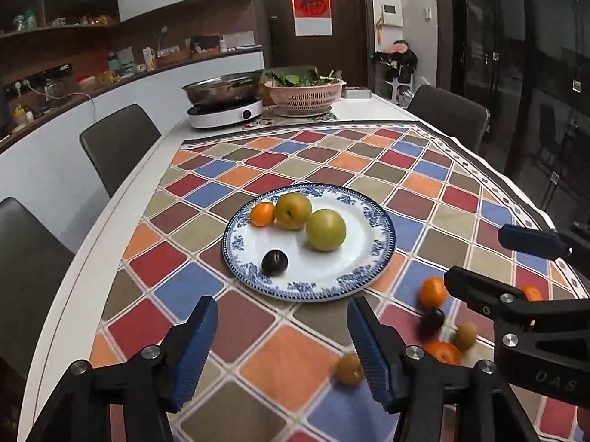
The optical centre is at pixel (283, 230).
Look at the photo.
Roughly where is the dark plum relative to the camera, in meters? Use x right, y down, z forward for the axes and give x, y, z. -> (-0.008, 0.030, 0.281)
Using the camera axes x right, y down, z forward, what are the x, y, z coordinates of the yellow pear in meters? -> (0.013, -0.030, 0.326)
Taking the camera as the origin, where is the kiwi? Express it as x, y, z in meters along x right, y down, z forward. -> (0.170, 0.094, 0.189)
